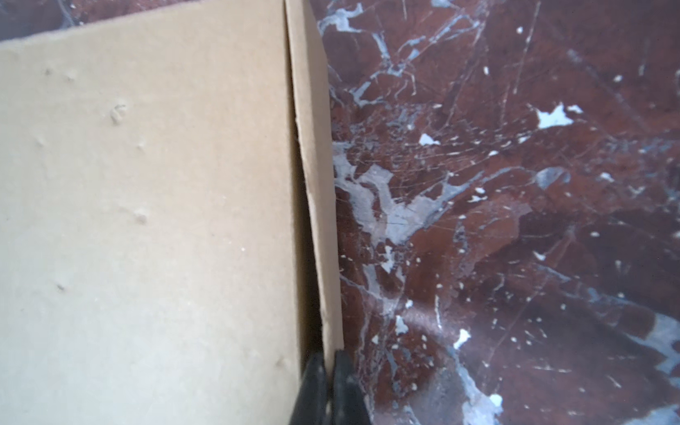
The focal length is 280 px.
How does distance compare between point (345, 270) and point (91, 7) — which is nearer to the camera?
point (345, 270)

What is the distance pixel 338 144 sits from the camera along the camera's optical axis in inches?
5.74

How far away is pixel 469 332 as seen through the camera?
13.7 centimetres

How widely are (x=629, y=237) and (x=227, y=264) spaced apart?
6.11 inches

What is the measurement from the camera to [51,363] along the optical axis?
100 millimetres

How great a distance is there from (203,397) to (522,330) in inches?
5.25

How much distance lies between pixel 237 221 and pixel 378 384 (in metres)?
0.117

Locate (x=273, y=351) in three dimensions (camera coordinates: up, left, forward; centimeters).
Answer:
(-4.0, 2.1, 8.7)

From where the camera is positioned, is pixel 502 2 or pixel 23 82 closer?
pixel 23 82

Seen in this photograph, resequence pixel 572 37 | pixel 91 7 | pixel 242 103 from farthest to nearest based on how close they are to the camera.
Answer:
1. pixel 91 7
2. pixel 572 37
3. pixel 242 103

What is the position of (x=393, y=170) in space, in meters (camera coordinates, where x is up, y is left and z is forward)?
(0.020, -0.026, 0.140)

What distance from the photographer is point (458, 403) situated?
0.141 m

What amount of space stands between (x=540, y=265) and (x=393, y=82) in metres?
0.102

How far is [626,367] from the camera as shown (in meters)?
0.121

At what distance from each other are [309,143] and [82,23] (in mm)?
239

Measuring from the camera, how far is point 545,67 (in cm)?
11.9

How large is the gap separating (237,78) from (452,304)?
13.0 cm

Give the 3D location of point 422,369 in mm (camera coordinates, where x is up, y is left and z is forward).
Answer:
(-74, -41, 144)

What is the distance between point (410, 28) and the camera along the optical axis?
0.132 meters

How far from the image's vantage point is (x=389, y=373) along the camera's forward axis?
149mm

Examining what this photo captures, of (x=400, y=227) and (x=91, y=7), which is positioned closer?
(x=400, y=227)

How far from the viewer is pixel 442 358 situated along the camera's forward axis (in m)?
0.141

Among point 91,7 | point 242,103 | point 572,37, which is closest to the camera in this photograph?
point 242,103
